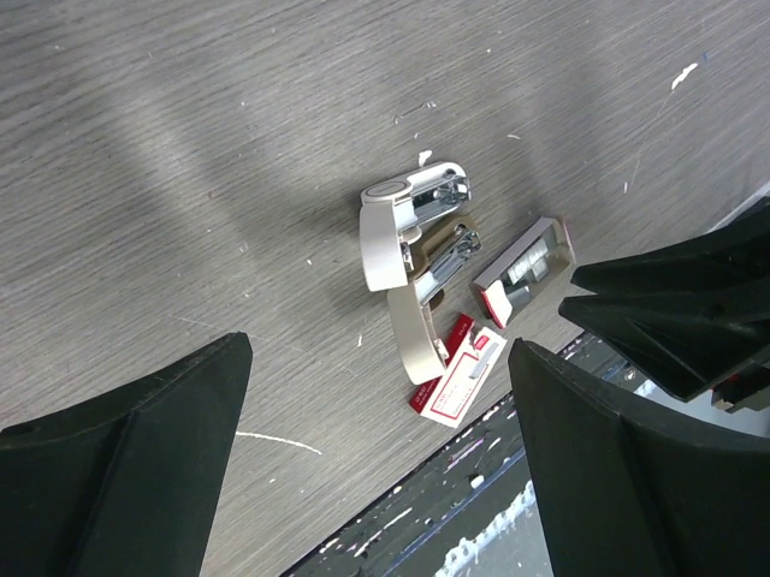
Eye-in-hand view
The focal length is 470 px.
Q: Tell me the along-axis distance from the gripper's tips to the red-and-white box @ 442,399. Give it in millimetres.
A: 53 millimeters
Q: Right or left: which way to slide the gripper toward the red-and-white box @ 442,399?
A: right
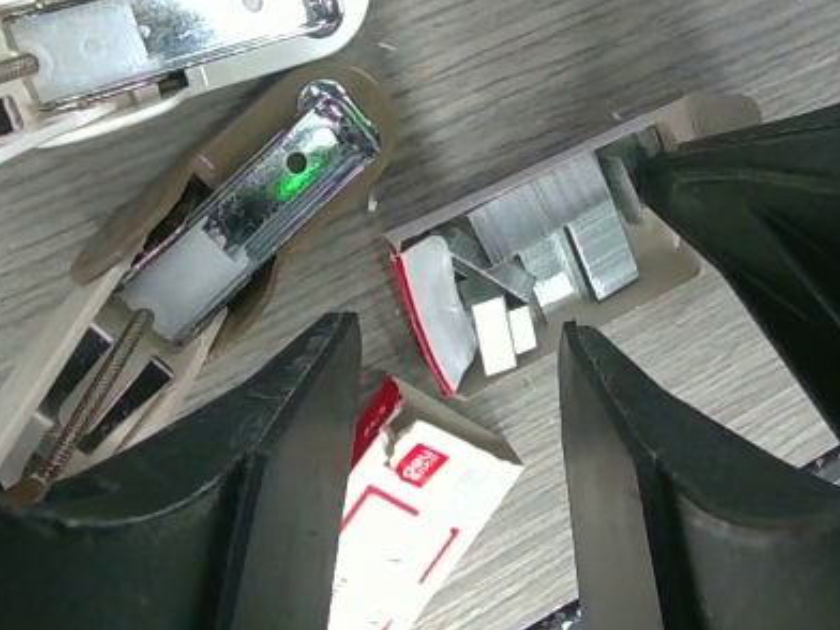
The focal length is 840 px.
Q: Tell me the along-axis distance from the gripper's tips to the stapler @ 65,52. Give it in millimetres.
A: 26 millimeters
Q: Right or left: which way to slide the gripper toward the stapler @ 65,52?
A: left
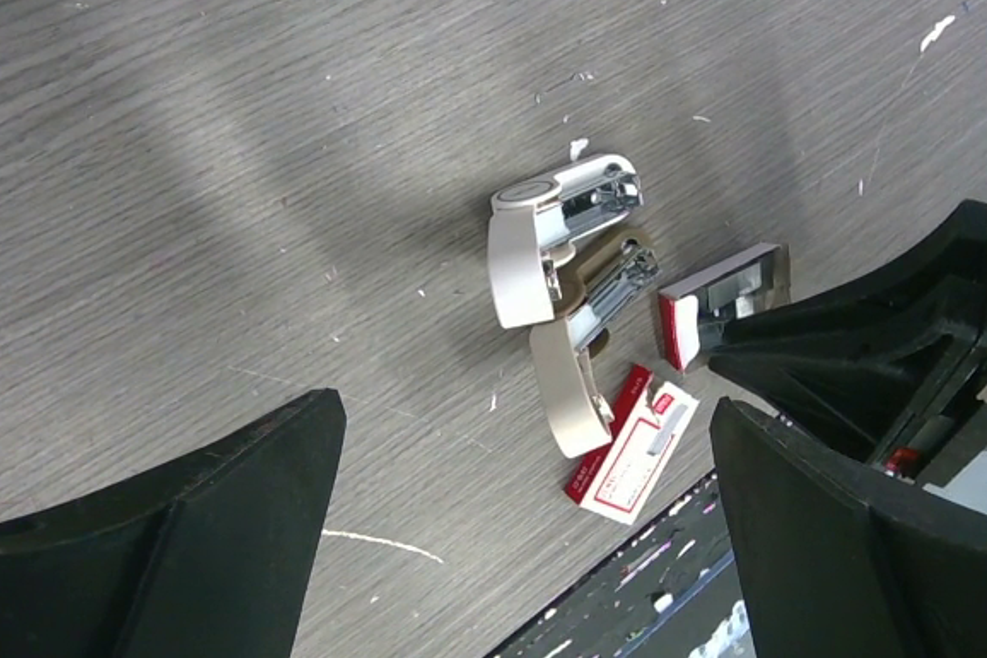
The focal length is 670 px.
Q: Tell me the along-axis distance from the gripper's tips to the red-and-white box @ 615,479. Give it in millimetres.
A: 58 millimeters
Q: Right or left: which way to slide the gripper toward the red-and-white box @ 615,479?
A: right
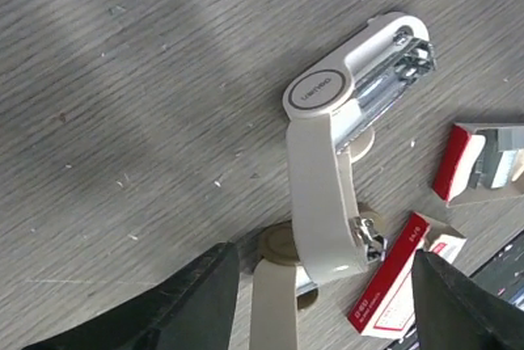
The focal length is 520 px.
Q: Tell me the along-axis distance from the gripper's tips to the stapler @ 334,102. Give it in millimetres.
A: 49 millimeters
